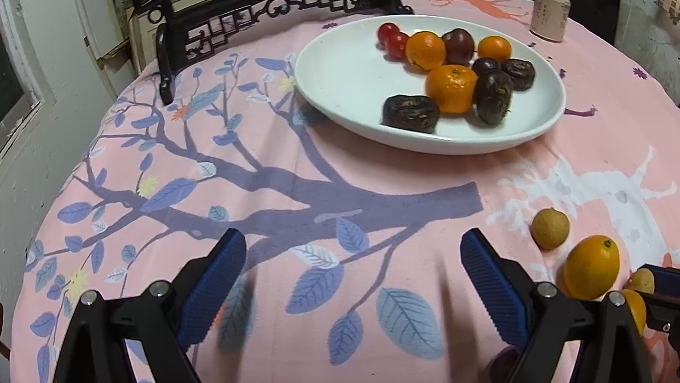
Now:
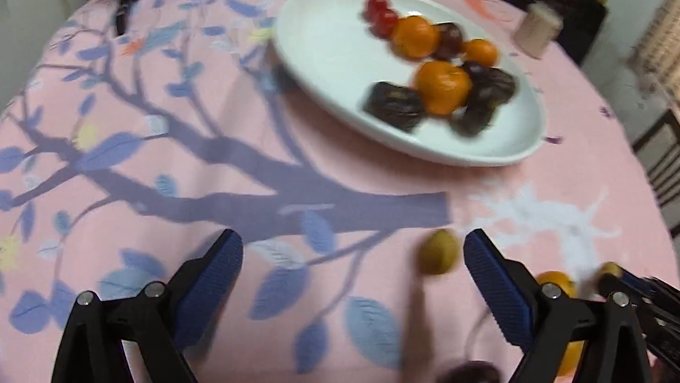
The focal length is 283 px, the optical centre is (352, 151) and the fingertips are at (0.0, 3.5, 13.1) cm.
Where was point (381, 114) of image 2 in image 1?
[397, 122]
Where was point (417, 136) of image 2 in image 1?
[433, 135]
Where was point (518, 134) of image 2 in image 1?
[538, 113]
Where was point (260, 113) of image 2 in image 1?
[293, 144]
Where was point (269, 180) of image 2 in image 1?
[304, 196]
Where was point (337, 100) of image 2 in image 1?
[355, 119]
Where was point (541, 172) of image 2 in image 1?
[576, 146]
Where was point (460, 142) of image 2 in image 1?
[479, 133]
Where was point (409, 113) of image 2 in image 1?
[420, 115]
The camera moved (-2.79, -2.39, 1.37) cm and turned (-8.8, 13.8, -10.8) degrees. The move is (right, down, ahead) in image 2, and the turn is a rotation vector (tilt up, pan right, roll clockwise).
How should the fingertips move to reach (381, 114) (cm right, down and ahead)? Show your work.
Match in image 1: (397, 122)
Lens distortion: small
Without the rotation = (397, 122) rotated by (8.8, -13.8, 10.8) degrees = (338, 80)
Parallax in x = 338 − 381 = -43 px
Pixels from centre = 338 − 352 = -14 px
Depth = (focal length × move right − pixels from centre × move ahead) ÷ parallax = (283 × (-2.79) − (-14) × 1.37) ÷ (-43) = (-789.57 − (-19.18)) ÷ (-43) = -770.39 ÷ (-43) = 17.9 cm
Right of the camera = (x − centre x) × depth ÷ focal length = (381 − 352) × 17.9 ÷ 283 = 1.8 cm
Down from the camera = (y − centre y) × depth ÷ focal length = (114 − 151) × 17.9 ÷ 283 = -2.3 cm
Offset = (right, down, depth) − fingertips = (1.8, -2.3, 17.9) − (0.0, 3.5, 13.1) = (1.8, -5.8, 4.8) cm
Would closing now pinch that exact spot? no
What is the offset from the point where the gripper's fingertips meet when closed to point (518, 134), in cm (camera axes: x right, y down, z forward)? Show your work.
Match in image 1: (538, 113)
Lens distortion: too large to triangulate
Estimated depth ≈ 21.0 cm
Right of the camera ≈ 14.1 cm
Down from the camera ≈ -1.4 cm
Offset = (right, down, depth) − fingertips = (14.1, -1.4, 21.0) − (0.0, 3.5, 13.1) = (14.1, -4.9, 7.9) cm
Would closing now pinch that exact spot? no
